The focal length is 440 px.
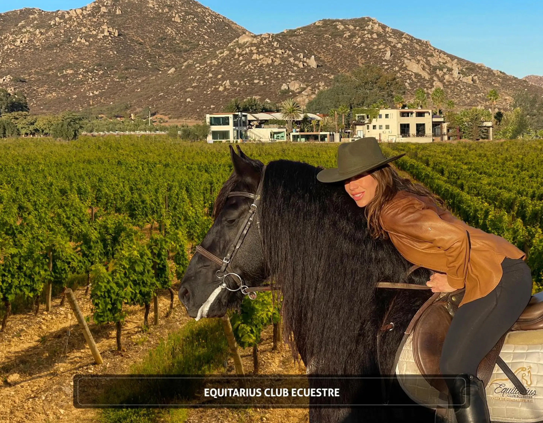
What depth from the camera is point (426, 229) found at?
6.42 feet

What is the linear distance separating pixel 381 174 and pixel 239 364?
4657mm

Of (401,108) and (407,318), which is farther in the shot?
(401,108)

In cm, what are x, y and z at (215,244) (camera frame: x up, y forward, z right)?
(-18, 234, -30)

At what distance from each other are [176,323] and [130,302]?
1140mm

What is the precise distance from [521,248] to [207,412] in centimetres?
909

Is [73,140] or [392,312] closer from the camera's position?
[392,312]

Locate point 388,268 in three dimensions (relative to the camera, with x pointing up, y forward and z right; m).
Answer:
(-0.28, 2.12, 0.57)

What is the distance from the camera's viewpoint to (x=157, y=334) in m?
8.58

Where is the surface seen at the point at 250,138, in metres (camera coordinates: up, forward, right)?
(12.88, 77.29, -3.65)

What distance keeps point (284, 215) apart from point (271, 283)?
15.1 inches

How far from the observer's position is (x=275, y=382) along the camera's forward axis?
21.7 ft

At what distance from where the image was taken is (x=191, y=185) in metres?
20.8

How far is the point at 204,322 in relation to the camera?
8.24 meters

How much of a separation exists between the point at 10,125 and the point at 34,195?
66.8m

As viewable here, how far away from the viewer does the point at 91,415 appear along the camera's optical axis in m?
5.66

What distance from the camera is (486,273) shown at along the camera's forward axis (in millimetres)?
1946

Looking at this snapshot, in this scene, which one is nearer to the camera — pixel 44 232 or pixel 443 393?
pixel 443 393

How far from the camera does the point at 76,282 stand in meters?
11.4

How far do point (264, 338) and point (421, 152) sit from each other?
44.9 meters

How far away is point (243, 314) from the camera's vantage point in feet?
21.5

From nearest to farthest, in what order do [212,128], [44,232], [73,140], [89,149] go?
[44,232] < [89,149] < [73,140] < [212,128]

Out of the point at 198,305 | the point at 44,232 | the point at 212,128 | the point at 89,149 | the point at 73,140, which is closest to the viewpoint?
the point at 198,305
